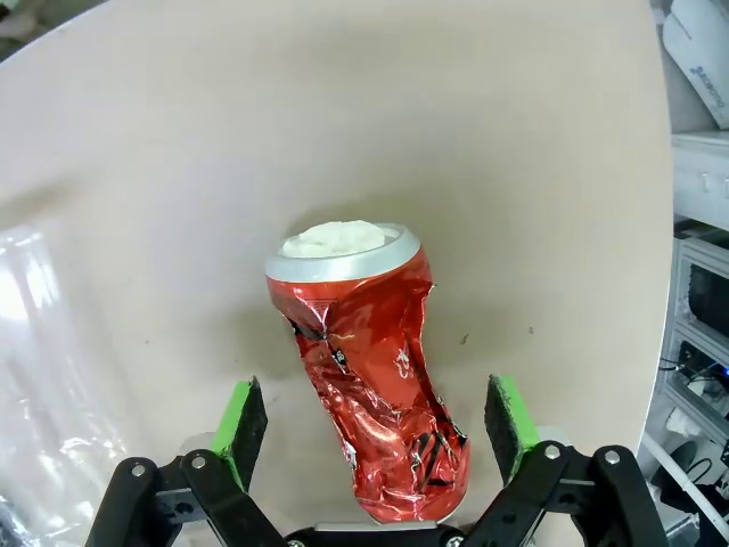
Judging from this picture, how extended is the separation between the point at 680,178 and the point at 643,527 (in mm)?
1323

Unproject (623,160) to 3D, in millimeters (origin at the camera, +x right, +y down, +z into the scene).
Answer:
(119, -56, 159)

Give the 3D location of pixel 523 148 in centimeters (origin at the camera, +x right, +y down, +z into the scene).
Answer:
(6.4, -5.4, 15.3)

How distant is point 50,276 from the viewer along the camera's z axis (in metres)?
0.147

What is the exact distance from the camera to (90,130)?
0.131 m

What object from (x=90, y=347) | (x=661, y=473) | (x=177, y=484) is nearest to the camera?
(x=177, y=484)

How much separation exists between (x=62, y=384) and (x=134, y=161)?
121 millimetres

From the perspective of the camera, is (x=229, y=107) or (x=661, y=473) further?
(x=661, y=473)

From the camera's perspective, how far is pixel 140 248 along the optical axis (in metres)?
0.149

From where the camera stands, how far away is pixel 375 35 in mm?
133

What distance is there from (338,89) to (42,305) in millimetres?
163

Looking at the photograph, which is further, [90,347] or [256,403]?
[90,347]

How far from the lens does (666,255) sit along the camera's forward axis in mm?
178

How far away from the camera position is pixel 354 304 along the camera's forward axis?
0.390 feet

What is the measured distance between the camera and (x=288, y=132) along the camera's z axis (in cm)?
14.2

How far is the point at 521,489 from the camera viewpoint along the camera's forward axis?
0.260 ft

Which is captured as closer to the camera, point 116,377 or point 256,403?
point 256,403

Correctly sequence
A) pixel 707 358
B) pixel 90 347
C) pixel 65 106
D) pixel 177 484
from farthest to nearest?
pixel 707 358
pixel 90 347
pixel 65 106
pixel 177 484

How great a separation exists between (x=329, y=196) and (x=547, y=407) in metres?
0.156

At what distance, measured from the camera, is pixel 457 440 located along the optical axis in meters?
0.151

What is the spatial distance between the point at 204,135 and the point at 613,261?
188 millimetres

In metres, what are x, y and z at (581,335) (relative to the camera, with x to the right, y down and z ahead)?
(0.108, 0.027, 0.187)

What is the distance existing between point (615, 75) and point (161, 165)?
0.196m
